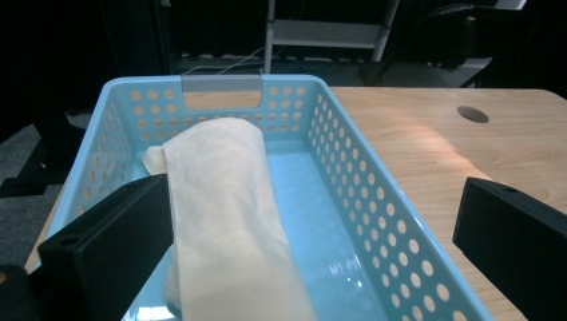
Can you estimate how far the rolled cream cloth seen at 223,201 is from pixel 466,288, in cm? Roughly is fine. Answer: Approximately 16 cm.
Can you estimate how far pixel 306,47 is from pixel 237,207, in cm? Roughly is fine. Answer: Approximately 206 cm.
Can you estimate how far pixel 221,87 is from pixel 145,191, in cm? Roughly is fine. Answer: Approximately 23 cm.
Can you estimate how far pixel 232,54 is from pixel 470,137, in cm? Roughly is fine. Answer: Approximately 195 cm.
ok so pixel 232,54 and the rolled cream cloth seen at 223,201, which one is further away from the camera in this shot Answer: Pixel 232,54.
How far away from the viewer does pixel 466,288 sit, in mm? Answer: Around 152 mm.
